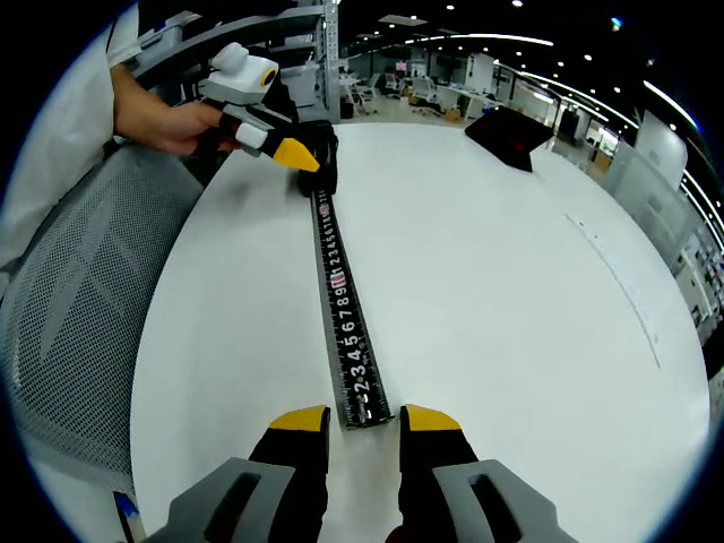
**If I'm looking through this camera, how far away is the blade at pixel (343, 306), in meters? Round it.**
0.16

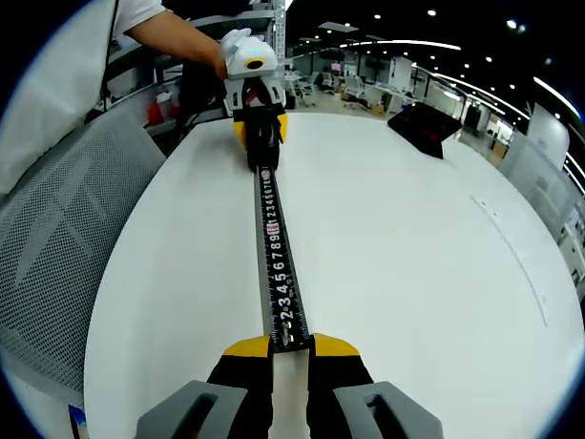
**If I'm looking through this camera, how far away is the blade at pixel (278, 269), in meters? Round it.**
0.16

